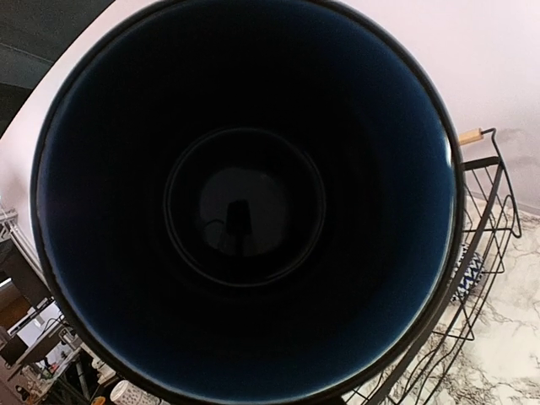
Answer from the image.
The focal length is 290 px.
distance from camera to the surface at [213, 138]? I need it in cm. 11.8 centimetres
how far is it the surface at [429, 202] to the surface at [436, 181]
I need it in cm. 0.6 centimetres
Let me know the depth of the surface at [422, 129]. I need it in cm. 6.2 centimetres
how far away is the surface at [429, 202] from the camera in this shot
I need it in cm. 6.3 centimetres
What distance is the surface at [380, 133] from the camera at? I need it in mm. 77 millimetres
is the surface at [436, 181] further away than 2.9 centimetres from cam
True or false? true
